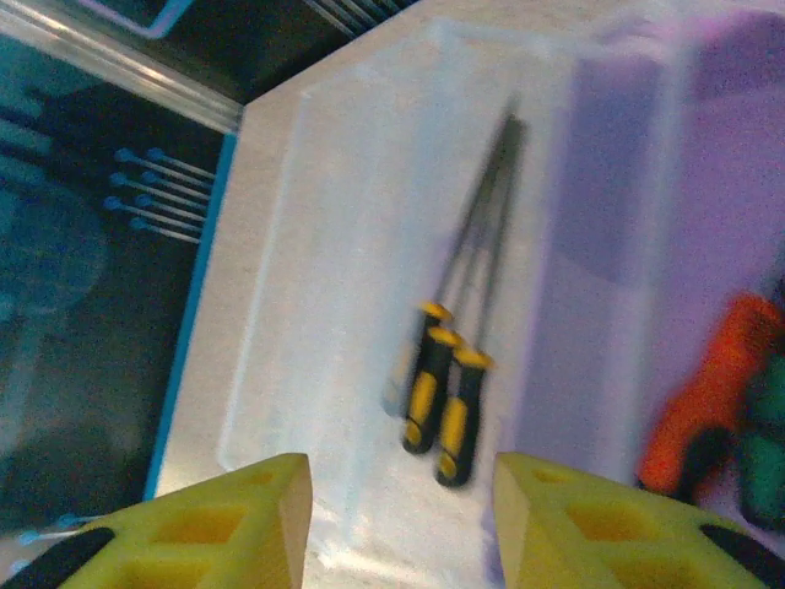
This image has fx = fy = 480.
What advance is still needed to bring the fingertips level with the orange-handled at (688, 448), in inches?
3.1

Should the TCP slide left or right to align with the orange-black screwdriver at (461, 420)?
right

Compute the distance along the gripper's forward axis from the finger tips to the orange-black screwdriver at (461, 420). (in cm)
9.6

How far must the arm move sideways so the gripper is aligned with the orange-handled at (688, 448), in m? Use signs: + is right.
0.118

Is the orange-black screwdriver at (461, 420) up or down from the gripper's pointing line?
down

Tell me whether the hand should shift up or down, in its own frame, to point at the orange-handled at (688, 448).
down

